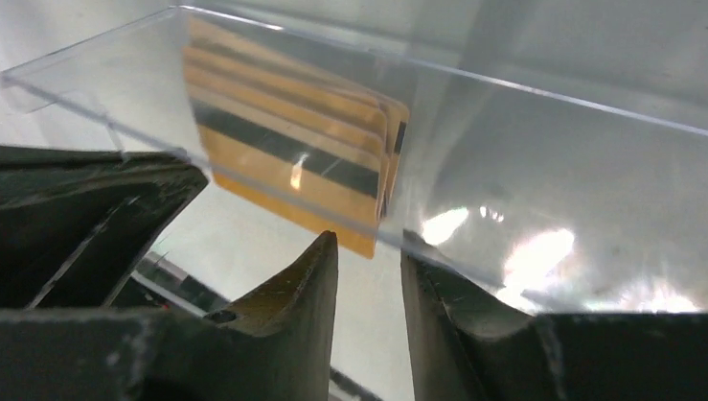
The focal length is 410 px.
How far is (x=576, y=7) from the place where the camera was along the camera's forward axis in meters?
0.09

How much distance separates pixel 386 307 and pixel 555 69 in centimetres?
15.0

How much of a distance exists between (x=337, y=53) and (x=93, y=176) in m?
0.09

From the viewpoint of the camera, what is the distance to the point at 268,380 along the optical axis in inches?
2.16

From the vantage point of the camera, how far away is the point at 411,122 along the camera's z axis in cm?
12.9

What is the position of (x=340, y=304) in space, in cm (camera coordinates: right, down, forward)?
(-0.8, 6.0, 24.1)

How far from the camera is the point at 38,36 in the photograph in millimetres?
218

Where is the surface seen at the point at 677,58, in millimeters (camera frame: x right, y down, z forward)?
(70, -31, 84)

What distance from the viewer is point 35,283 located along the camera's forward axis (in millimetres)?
139

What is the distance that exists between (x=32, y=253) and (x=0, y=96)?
0.794 feet

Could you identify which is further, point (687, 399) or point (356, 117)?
point (356, 117)

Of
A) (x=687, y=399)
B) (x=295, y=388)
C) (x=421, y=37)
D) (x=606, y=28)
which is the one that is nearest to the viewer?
(x=687, y=399)

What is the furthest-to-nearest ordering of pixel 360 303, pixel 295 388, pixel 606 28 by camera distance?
1. pixel 360 303
2. pixel 606 28
3. pixel 295 388

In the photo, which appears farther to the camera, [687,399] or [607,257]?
[607,257]

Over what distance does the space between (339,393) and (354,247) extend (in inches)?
8.07

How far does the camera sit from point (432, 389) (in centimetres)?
7.5

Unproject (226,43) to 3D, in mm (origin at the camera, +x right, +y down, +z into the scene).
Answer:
(-46, -56, 148)

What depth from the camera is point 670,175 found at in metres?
0.10

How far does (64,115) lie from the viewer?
26.7 centimetres

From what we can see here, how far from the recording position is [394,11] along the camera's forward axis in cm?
11.0

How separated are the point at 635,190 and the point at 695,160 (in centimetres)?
1.5

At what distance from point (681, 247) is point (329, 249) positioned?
0.10 metres

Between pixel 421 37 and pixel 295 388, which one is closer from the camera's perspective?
pixel 295 388
